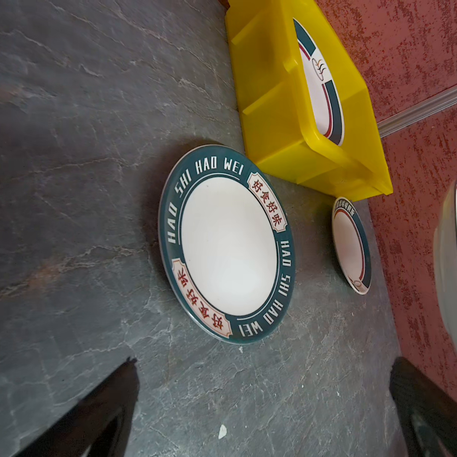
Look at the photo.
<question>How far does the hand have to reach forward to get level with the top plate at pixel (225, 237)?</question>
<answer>0.164 metres</answer>
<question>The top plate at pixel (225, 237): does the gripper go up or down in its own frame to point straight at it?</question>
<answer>down</answer>
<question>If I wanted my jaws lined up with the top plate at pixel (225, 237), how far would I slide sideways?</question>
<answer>left by 0.039 metres</answer>
